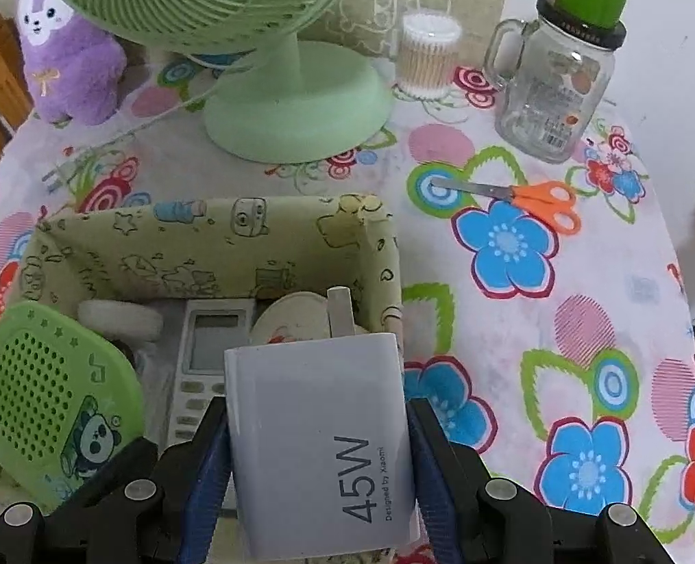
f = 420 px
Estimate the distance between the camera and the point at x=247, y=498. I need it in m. 0.091
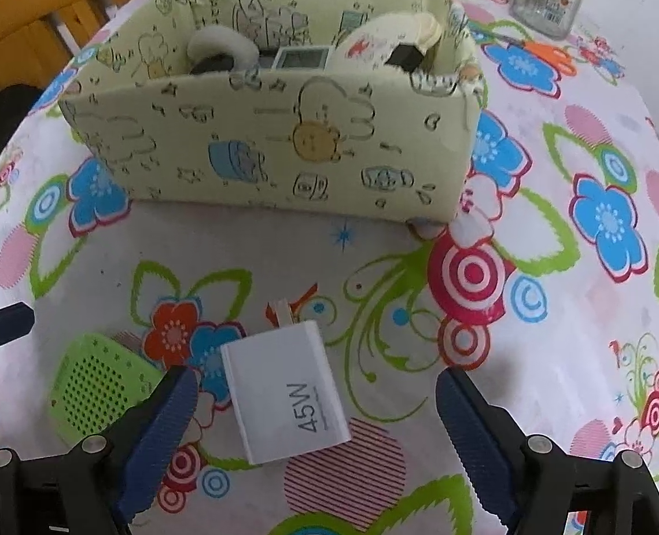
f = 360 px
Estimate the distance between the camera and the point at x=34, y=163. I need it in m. 0.244
